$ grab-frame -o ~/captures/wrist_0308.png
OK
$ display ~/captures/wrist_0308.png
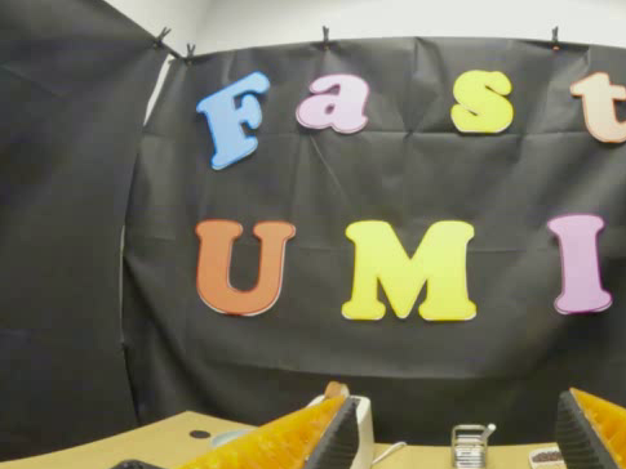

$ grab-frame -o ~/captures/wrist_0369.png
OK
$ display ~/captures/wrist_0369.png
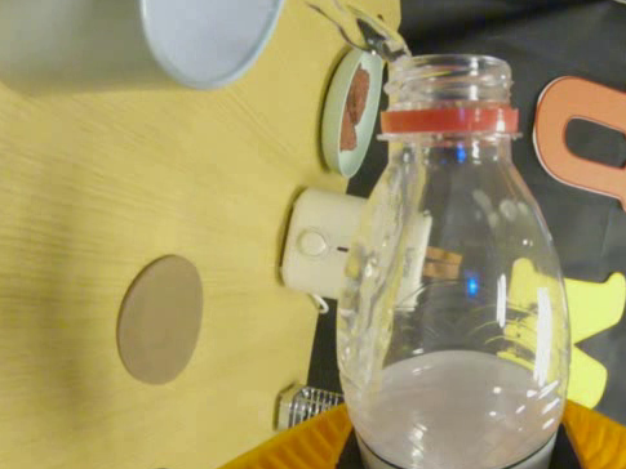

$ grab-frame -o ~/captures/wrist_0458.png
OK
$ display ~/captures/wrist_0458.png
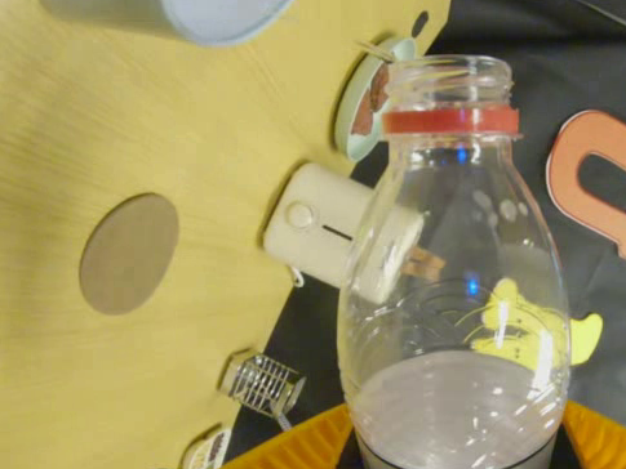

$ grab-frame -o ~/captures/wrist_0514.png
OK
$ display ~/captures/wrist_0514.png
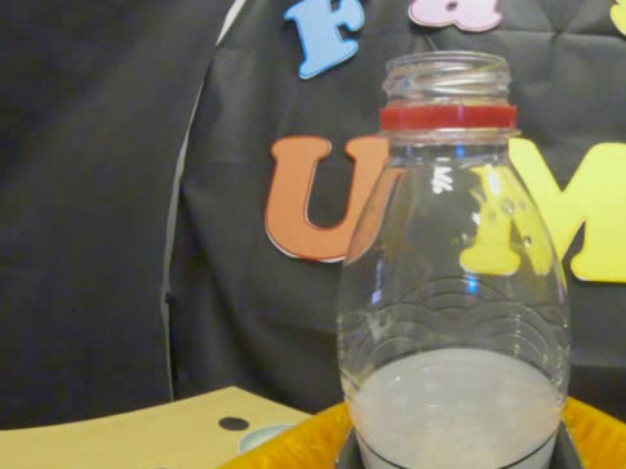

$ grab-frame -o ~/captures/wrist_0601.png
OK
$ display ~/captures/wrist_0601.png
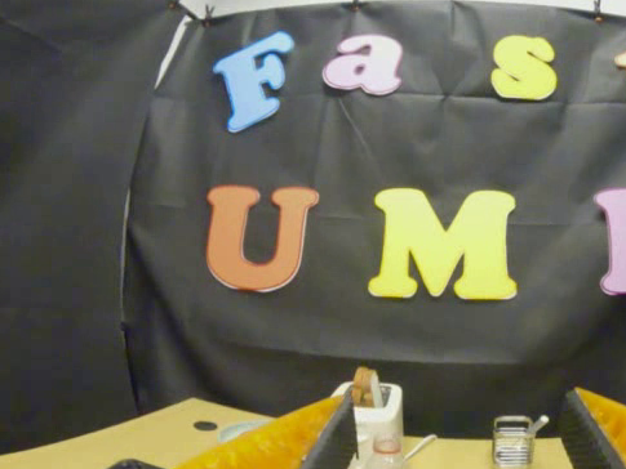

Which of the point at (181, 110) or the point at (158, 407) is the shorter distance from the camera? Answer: the point at (158, 407)
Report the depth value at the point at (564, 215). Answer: 874 millimeters
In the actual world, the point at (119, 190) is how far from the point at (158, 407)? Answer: 775 millimeters
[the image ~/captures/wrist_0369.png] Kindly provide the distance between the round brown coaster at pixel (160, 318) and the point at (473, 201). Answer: 309 millimeters
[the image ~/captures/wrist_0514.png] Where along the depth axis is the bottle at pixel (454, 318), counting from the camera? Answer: 88 millimeters
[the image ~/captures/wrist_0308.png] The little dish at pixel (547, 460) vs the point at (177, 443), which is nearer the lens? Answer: the little dish at pixel (547, 460)
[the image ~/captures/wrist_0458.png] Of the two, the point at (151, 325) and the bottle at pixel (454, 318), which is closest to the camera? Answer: the bottle at pixel (454, 318)
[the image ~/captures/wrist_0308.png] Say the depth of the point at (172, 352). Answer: 1278 millimeters
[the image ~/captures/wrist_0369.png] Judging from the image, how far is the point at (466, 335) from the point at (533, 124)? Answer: 857 millimeters
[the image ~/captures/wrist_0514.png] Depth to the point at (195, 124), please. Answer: 1210 millimeters
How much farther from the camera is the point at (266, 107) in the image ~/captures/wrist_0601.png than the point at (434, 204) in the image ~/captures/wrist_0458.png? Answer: 1155 millimeters
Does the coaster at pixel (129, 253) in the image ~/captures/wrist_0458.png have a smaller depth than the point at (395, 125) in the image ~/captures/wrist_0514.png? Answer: no
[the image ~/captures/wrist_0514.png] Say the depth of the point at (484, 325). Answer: 87 millimeters
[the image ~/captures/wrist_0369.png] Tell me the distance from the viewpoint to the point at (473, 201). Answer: 87 millimeters
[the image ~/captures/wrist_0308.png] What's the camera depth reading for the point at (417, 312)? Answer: 1040 millimeters
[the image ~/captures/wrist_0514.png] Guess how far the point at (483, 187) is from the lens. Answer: 90 millimeters
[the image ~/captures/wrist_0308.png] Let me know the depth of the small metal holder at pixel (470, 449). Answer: 719 millimeters
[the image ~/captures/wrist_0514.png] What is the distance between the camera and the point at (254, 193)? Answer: 1044 millimeters
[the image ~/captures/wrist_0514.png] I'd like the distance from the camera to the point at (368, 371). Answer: 102 millimeters
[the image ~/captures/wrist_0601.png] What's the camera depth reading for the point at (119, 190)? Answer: 1292 millimeters
